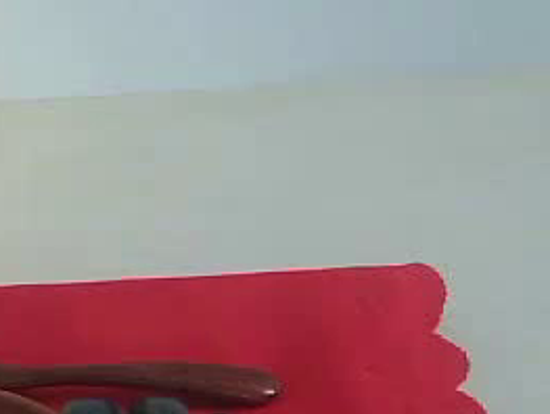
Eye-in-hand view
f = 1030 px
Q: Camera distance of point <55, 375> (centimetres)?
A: Around 41.6 cm.
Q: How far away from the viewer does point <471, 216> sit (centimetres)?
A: 55.4 cm.
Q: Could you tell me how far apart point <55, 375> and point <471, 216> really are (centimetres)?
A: ~24.3 cm
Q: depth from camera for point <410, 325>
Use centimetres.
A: 44.9 cm from the camera.
